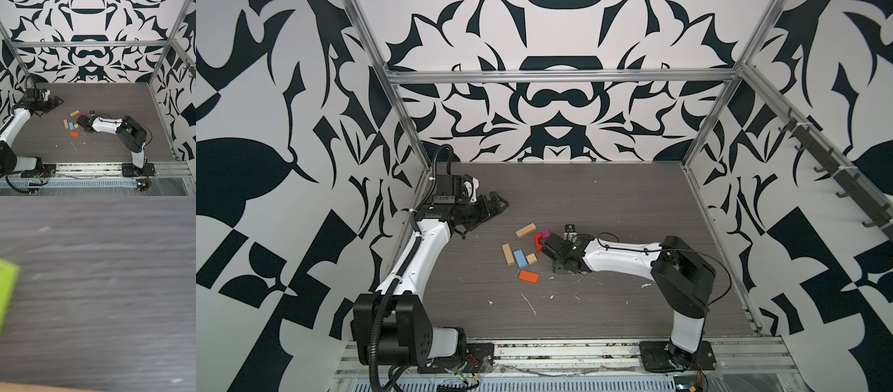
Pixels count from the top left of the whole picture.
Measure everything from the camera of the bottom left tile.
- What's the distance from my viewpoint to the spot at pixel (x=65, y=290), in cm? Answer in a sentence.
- I'd say 10.9 cm.
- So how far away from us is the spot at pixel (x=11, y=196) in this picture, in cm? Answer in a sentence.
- It's about 9.8 cm away.
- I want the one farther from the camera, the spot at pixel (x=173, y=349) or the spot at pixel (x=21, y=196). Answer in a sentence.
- It would be the spot at pixel (x=173, y=349).
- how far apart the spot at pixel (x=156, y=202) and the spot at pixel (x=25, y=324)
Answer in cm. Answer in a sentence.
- The distance is about 7.6 cm.
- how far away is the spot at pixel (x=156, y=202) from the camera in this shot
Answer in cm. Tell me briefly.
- Around 11.9 cm.
